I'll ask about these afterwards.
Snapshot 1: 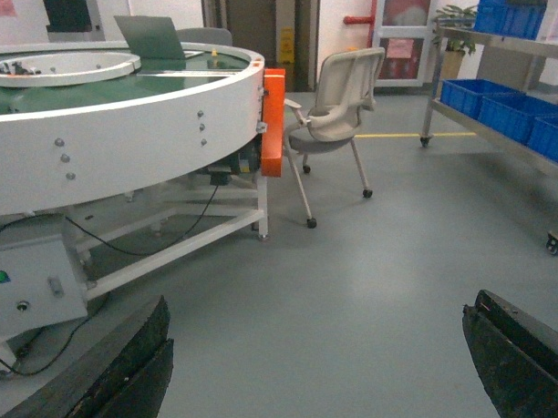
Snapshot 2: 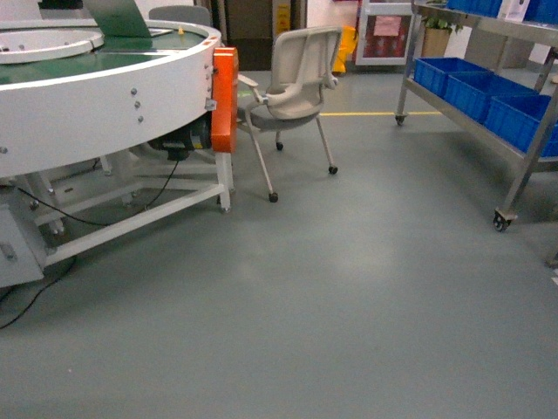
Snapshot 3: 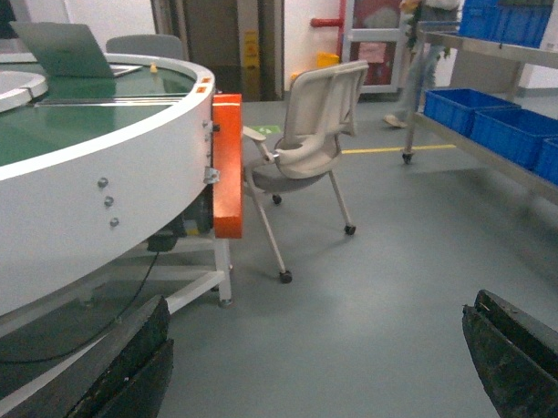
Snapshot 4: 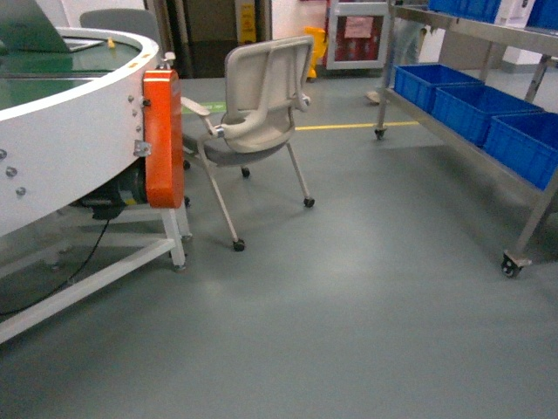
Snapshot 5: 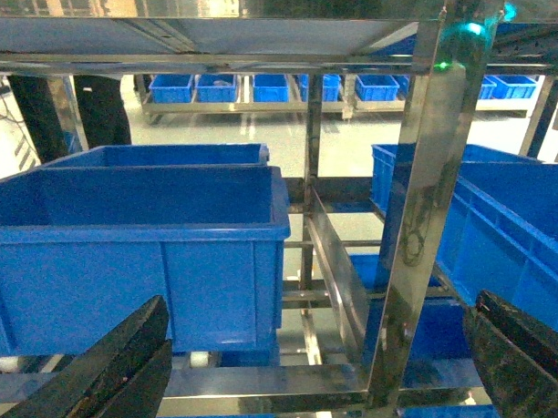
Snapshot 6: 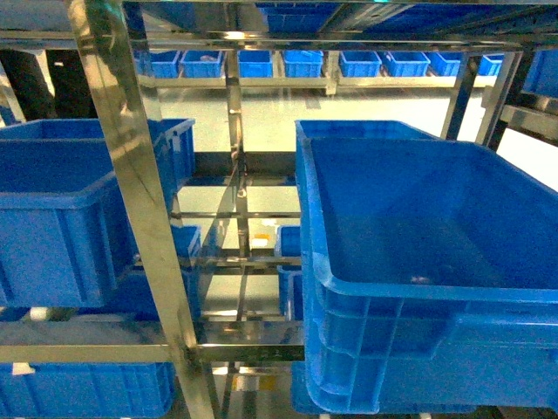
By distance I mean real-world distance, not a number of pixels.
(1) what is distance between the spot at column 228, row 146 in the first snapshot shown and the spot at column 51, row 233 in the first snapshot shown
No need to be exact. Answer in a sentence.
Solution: The segment joining the spot at column 228, row 146 in the first snapshot shown and the spot at column 51, row 233 in the first snapshot shown has a length of 0.6 m.
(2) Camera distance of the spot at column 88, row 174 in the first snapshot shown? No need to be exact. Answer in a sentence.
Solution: In camera coordinates, the spot at column 88, row 174 in the first snapshot shown has a depth of 1.0 m.
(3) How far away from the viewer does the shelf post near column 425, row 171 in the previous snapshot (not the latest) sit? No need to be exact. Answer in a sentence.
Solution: The distance from the camera to the shelf post near column 425, row 171 in the previous snapshot (not the latest) comes out to 0.3 m.
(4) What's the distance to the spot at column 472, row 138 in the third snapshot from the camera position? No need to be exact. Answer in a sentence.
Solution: The spot at column 472, row 138 in the third snapshot has a depth from the camera of 2.0 m.
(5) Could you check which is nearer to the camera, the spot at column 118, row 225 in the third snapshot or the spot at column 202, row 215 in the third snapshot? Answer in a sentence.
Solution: Checking the spot at column 118, row 225 in the third snapshot against the spot at column 202, row 215 in the third snapshot, the one with less depth is the spot at column 118, row 225 in the third snapshot.
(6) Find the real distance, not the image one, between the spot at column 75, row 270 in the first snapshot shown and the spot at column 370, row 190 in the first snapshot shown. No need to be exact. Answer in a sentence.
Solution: The actual distance between the spot at column 75, row 270 in the first snapshot shown and the spot at column 370, row 190 in the first snapshot shown is close to 1.6 m.
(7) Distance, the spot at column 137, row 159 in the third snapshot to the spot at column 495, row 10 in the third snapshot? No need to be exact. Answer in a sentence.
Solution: distance from the spot at column 137, row 159 in the third snapshot to the spot at column 495, row 10 in the third snapshot is roughly 2.1 m
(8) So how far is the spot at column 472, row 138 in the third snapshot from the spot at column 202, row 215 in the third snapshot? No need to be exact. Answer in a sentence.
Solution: Measured point to point, the spot at column 472, row 138 in the third snapshot and the spot at column 202, row 215 in the third snapshot are 1.6 m apart.
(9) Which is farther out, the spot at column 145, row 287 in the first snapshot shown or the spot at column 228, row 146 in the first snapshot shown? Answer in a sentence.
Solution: Of the pair the spot at column 145, row 287 in the first snapshot shown and the spot at column 228, row 146 in the first snapshot shown, the one farther out is the spot at column 145, row 287 in the first snapshot shown.
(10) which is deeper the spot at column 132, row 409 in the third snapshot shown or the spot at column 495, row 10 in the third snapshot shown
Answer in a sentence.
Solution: Between the spot at column 132, row 409 in the third snapshot shown and the spot at column 495, row 10 in the third snapshot shown, the more distant from the lens is the spot at column 495, row 10 in the third snapshot shown.
